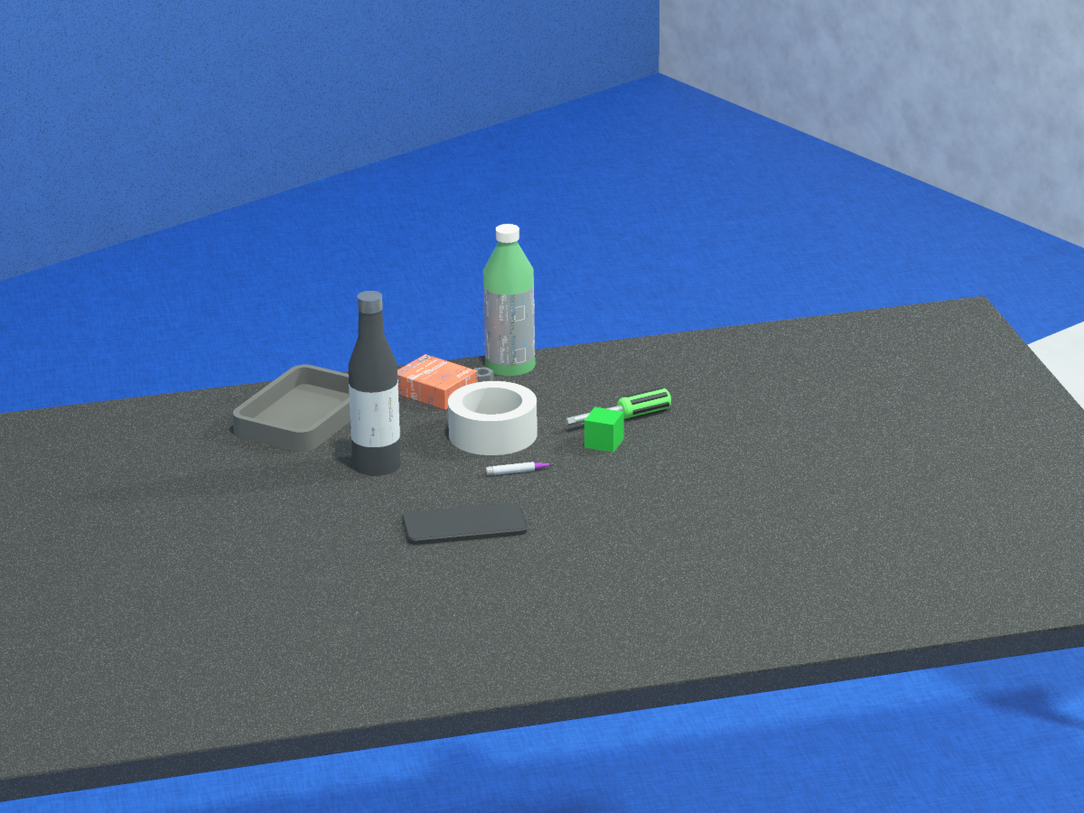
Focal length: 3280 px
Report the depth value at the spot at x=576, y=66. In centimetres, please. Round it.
745 cm
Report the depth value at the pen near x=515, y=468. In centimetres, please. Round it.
404 cm
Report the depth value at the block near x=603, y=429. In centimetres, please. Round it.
408 cm
